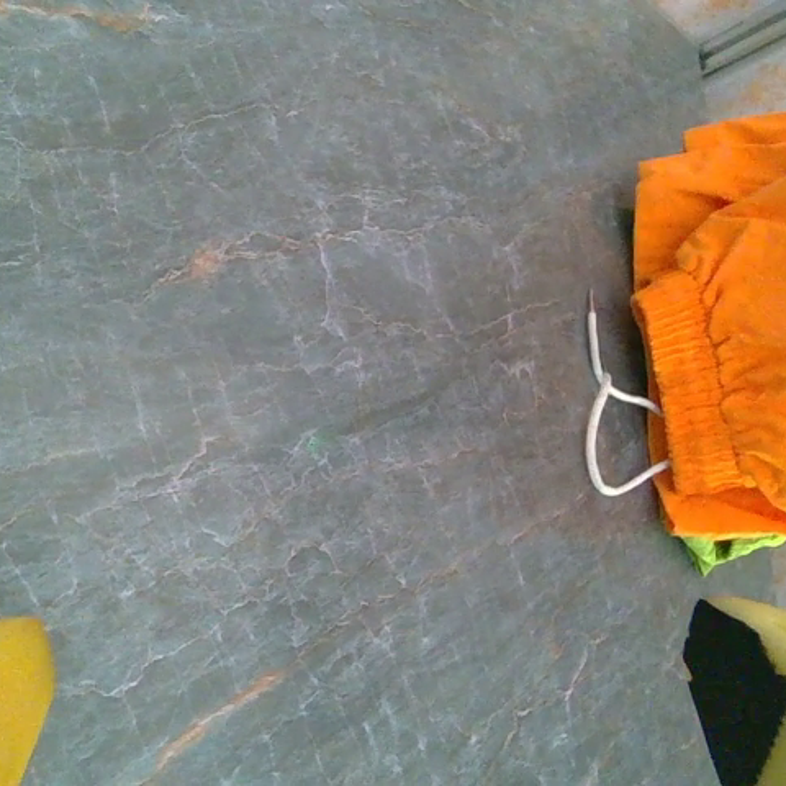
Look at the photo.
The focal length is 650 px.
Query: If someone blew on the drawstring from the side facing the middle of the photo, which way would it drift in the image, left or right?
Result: Right
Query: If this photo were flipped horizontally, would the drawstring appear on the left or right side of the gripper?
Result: Left
